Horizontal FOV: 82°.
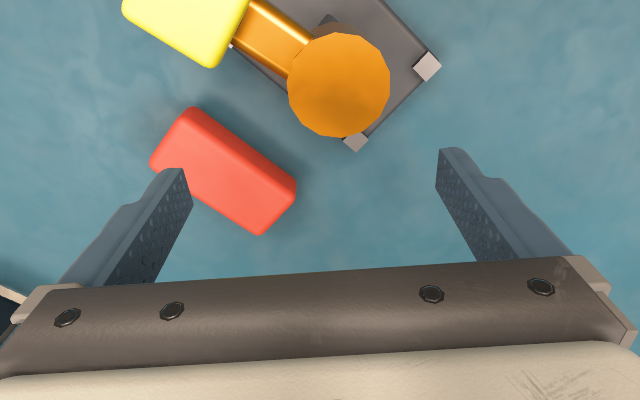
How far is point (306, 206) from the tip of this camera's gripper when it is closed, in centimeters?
21.3

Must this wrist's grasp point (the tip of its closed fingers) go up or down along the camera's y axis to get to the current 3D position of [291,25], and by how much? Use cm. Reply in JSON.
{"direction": "up", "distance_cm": 7.2}

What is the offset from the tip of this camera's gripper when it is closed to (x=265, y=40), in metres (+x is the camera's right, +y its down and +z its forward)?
(-0.022, -0.066, 0.011)

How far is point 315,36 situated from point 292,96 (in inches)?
1.19

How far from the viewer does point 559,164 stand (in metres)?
0.354

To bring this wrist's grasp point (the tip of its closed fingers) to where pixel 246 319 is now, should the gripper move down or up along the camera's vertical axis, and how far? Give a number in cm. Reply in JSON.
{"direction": "down", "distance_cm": 3.2}

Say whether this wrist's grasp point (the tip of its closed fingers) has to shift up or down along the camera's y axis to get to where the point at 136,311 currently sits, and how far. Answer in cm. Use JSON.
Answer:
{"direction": "down", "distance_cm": 3.2}

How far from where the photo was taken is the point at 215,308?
7.1 centimetres

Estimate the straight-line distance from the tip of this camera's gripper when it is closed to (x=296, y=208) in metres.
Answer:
0.215

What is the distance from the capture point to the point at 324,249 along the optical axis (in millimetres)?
406

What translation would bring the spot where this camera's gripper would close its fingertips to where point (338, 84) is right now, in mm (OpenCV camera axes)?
(13, -47, 18)

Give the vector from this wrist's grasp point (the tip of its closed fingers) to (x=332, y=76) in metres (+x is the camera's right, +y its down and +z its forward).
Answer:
(0.010, -0.050, 0.016)

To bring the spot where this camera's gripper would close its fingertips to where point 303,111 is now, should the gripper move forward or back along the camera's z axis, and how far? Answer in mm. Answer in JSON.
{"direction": "forward", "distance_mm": 25}

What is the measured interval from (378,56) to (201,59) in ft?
0.269

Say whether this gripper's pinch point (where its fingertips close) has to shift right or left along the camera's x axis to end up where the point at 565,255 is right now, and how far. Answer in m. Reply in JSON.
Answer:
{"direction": "right", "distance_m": 0.067}

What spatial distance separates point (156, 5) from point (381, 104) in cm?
11.0

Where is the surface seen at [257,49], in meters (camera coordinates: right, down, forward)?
(-0.030, -0.072, 0.176)

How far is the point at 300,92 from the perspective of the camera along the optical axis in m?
0.183

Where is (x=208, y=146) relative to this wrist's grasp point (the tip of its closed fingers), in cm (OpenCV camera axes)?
(-8.7, -3.3, 13.3)

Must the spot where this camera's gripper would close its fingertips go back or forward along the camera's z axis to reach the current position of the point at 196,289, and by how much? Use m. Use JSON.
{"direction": "back", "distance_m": 0.087}
